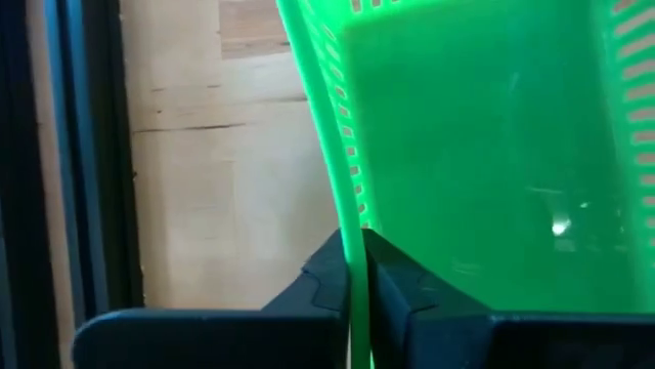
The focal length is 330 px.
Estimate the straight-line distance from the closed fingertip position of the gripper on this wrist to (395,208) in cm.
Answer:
2.7

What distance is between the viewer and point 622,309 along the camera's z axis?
0.381ft

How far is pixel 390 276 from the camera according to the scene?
72mm

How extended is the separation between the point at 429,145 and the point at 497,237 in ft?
0.139

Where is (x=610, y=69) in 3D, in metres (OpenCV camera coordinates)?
(0.094, -0.039, 0.109)

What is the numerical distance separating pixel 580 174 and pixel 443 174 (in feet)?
0.151

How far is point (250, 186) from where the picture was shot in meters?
0.144

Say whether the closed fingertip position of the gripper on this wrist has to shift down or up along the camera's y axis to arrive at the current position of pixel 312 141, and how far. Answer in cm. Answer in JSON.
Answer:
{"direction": "up", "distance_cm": 3.8}

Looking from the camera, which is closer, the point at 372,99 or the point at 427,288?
the point at 427,288

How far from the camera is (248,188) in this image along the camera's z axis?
145 mm

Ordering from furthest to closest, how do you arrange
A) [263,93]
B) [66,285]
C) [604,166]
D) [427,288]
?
[66,285] > [263,93] > [604,166] > [427,288]

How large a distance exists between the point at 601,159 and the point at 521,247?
0.040 m

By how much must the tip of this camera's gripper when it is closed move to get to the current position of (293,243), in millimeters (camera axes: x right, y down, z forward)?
(-26, 5, 32)

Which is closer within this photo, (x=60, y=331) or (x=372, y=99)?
(x=372, y=99)

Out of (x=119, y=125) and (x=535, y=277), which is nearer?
(x=535, y=277)

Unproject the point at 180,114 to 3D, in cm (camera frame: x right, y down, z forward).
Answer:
(-6.8, -3.3, 15.0)

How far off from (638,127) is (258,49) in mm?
140

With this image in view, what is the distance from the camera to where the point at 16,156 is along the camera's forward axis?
0.167m

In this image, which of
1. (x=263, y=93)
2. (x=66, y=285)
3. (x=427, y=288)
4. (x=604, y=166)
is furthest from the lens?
(x=66, y=285)

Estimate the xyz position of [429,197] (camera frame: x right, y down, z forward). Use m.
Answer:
(0.038, 0.004, 0.126)

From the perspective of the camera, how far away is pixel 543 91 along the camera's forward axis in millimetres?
114

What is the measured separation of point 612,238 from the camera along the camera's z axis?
114 millimetres

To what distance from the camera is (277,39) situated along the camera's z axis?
0.137 metres

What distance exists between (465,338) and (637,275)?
11.5 cm

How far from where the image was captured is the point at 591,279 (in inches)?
4.58

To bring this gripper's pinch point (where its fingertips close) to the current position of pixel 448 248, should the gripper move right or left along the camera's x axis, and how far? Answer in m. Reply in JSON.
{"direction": "right", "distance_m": 0.035}
